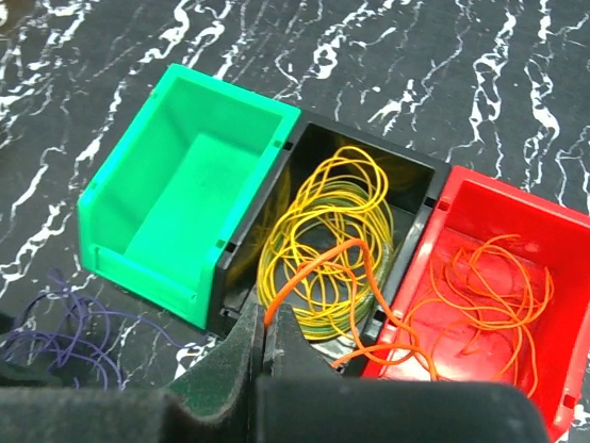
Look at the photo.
On a centred gripper, which side is a bumper pad against the green plastic bin at 174,185 least needed, left or right?
[1] left
[2] right
Answer: [2] right
For someone facing the lens head-on, which arm, right or left, could reach the green plastic bin at 174,185 without crossing their body?
[1] left
[2] right
Answer: [2] right
